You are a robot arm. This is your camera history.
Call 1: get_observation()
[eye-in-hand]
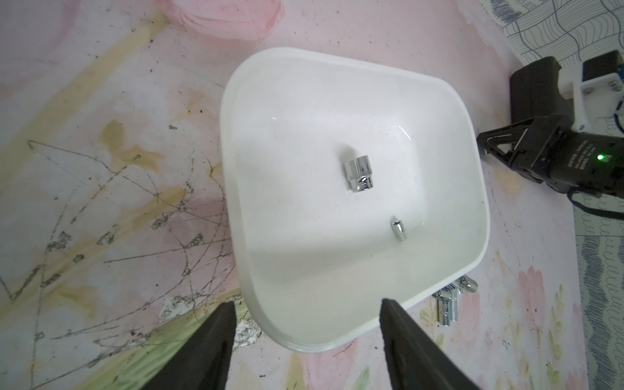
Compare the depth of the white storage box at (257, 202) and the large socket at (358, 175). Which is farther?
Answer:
large socket
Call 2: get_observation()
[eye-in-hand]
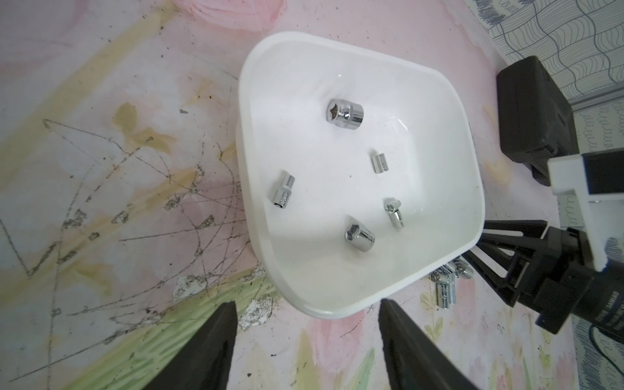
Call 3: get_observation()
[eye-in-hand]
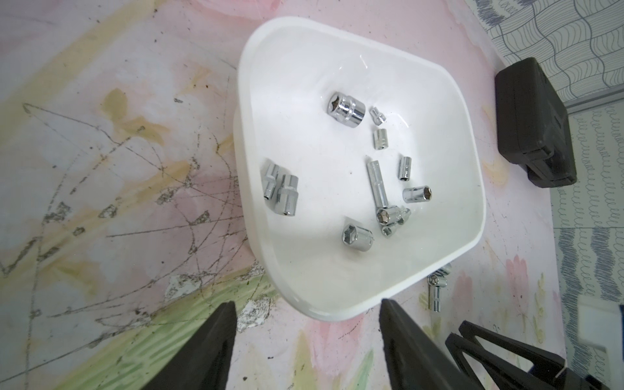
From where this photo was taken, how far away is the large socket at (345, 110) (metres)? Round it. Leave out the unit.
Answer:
0.21
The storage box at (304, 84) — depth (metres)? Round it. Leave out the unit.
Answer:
0.19
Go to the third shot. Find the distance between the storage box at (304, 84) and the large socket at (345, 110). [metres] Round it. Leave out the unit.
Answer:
0.05
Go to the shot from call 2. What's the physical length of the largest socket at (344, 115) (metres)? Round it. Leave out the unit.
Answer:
0.04
